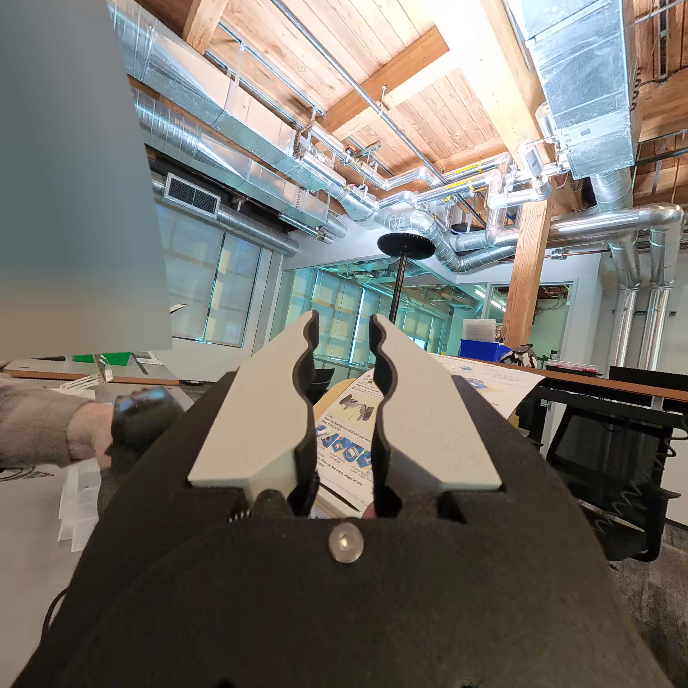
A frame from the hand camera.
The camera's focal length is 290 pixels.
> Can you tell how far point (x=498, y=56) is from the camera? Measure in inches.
64.3 inches
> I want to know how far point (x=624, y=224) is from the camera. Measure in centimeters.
223.6 centimeters
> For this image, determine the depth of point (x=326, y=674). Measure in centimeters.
3.7 centimeters
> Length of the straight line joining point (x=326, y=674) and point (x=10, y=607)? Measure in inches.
22.3 inches
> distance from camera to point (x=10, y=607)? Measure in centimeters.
34.3 centimeters
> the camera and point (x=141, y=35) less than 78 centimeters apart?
No
